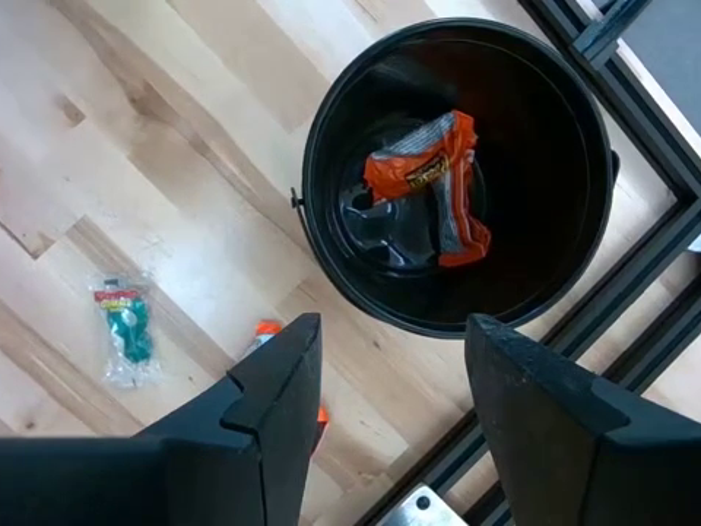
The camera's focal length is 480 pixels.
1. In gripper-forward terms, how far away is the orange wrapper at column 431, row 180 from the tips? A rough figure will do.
8 inches.
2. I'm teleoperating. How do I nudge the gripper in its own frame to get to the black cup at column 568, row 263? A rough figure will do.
Right: 4 inches / down: 1 inch / forward: 5 inches.
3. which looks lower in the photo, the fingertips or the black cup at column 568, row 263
In the photo, the fingertips appear lower than the black cup at column 568, row 263.
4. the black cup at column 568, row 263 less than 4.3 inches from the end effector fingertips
No.
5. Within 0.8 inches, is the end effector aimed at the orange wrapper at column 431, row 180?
No.
